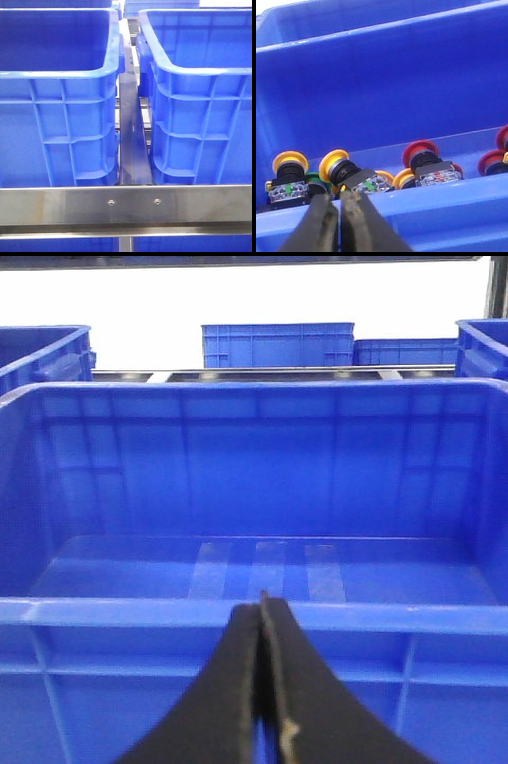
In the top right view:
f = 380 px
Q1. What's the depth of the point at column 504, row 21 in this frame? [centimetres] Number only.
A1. 45.9

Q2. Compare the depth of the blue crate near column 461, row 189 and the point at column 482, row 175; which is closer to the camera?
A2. blue crate near column 461, row 189

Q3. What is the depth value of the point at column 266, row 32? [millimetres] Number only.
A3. 634

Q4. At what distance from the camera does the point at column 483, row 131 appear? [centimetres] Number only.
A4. 52.1

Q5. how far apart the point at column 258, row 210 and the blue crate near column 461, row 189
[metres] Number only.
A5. 0.264

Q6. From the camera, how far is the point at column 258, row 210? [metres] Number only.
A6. 0.376

